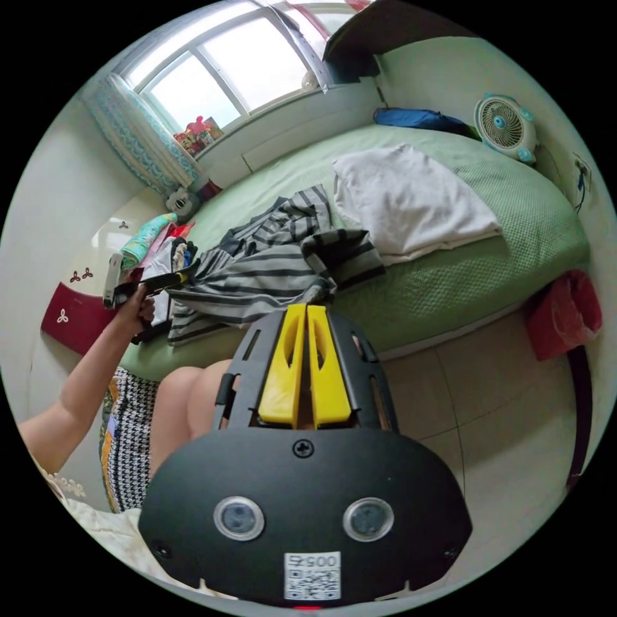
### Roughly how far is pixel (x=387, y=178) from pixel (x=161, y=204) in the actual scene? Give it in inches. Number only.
73.3

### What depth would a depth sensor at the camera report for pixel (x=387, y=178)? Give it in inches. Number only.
10.2

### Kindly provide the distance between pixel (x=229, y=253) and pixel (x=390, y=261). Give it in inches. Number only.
16.8

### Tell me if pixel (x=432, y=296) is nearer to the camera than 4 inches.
no

